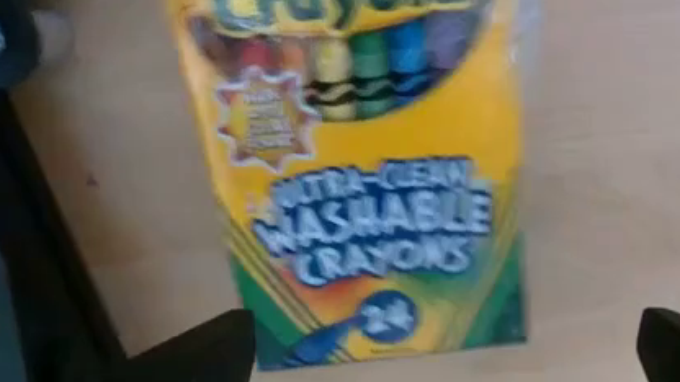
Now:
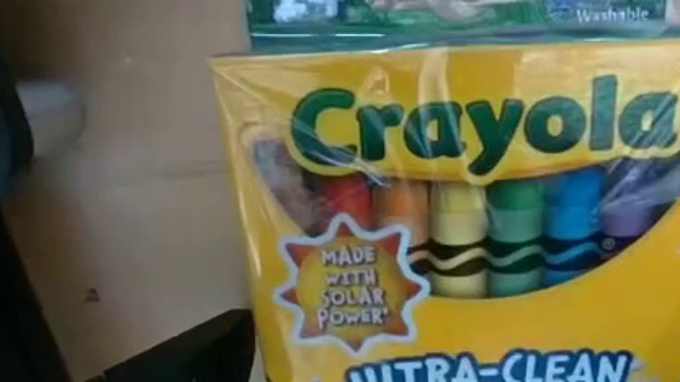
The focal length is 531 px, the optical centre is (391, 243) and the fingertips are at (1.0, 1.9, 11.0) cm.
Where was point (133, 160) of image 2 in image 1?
[112, 73]
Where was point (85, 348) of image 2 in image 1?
[90, 228]
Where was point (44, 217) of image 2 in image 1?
[52, 120]
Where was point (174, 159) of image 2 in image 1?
[143, 67]
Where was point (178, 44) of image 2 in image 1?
out of view
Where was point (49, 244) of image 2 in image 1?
[56, 141]
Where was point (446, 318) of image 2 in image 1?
[334, 138]
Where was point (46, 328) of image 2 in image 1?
[60, 215]
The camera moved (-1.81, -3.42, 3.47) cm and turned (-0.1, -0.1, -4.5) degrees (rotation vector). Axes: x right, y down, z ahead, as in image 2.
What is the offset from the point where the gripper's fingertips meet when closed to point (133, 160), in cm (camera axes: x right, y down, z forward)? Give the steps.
Same point in image 1: (112, 73)
Lens distortion: small
Without the rotation = (112, 73) rotated by (0.1, 0.1, 4.5) degrees = (127, 51)
Disparity in y = 51 - 160 = -109 px
Pixels from centre = 51 - 243 = -192 px
Depth = (focal length * move down - pixels from centre * move ahead) / disparity = (531 * (-3.42) - (-192) * 3.47) / (-109) = (-1816.02 - (-666.24)) / (-109) = -1149.78 / (-109) = 10.5 cm
Right of the camera = (x - centre x) * depth / focal length = (133 - 391) * 10.5 / 531 = -5.1 cm
Down from the camera = (y - centre y) * depth / focal length = (160 - 243) * 10.5 / 531 = -1.6 cm
Offset = (right, down, depth) - fingertips = (-5.1, -1.6, 10.5) - (1.0, 1.9, 11.0) = (-6.1, -3.5, -0.5) cm
Would closing now pinch that exact spot? no
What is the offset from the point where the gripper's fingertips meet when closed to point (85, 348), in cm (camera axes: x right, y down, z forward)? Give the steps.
Same point in image 1: (90, 228)
Lens distortion: small
Without the rotation = (90, 228) rotated by (0.1, 0.1, 4.5) degrees = (93, 204)
Disparity in y = 204 - 348 = -144 px
Pixels from centre = 204 - 243 = -39 px
Depth = (focal length * move down - pixels from centre * move ahead) / disparity = (531 * (-3.42) - (-39) * 3.47) / (-144) = (-1816.02 - (-135.33)) / (-144) = -1680.69 / (-144) = 11.7 cm
Right of the camera = (x - centre x) * depth / focal length = (85 - 391) * 11.7 / 531 = -6.7 cm
Down from the camera = (y - centre y) * depth / focal length = (348 - 243) * 11.7 / 531 = 2.3 cm
Offset = (right, down, depth) - fingertips = (-6.7, 2.3, 11.7) - (1.0, 1.9, 11.0) = (-7.7, 0.4, 0.7) cm
Would closing now pinch that exact spot? no
